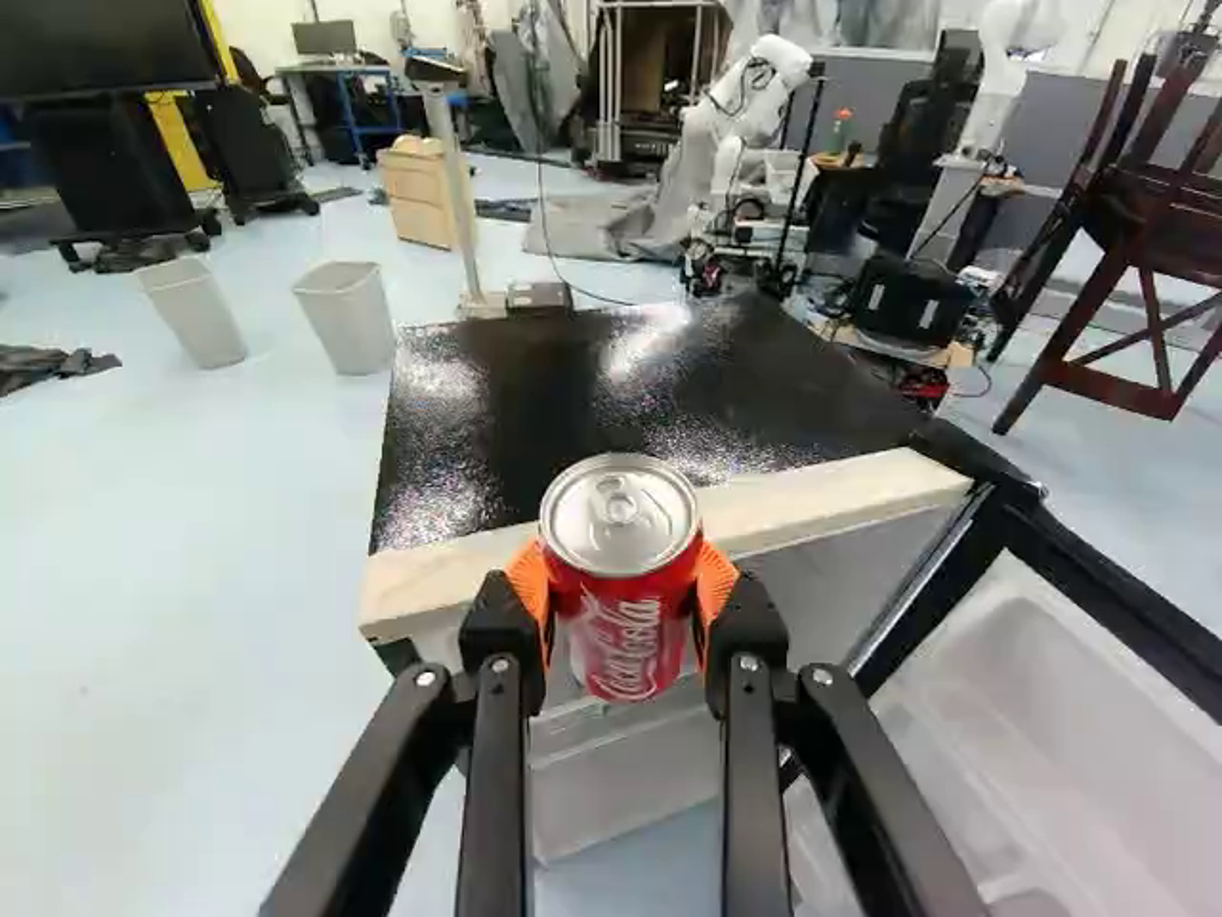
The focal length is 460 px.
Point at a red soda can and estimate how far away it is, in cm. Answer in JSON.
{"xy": [617, 514], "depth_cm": 15.9}
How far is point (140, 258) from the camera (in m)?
2.836
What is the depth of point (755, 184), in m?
2.267
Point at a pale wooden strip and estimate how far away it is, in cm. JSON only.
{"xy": [413, 587], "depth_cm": 27.2}
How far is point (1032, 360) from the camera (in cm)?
227.9
